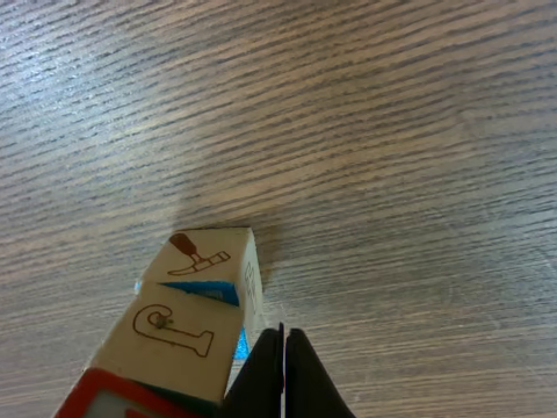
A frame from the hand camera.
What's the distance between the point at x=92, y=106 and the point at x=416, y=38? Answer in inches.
Roughly 3.8 inches in a straight line.
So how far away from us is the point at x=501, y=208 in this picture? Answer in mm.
The point at x=501, y=208 sits about 116 millimetres away.
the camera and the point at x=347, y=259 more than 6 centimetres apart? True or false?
true
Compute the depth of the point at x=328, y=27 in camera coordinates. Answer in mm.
Its depth is about 100 millimetres.
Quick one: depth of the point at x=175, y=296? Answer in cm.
It's roughly 10.0 centimetres from the lens.
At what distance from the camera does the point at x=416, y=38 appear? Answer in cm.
Approximately 9.8 centimetres.
